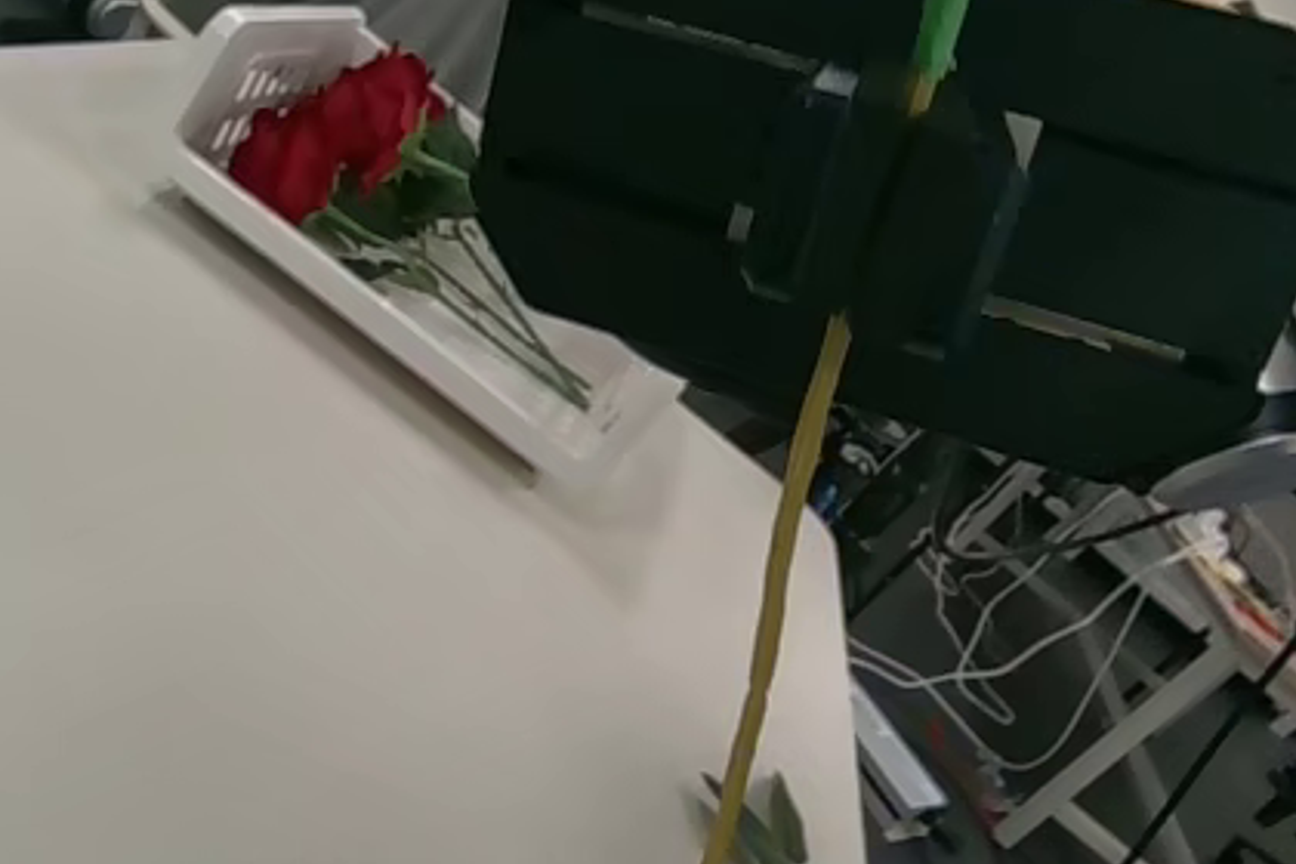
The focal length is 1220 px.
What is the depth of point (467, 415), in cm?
76.9
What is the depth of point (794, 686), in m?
0.81
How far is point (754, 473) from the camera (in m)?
1.11
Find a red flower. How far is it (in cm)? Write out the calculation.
Location: (359, 128)
Endpoints: (315, 92), (362, 193)
Apparent span = √((362 - 315)² + (193 - 92)²) = 111 px
Real span ≈ 7.3 cm
Distance from the camera = focal length × real span / apparent span = 1220 × 7.3 / 111 = 80.2 cm
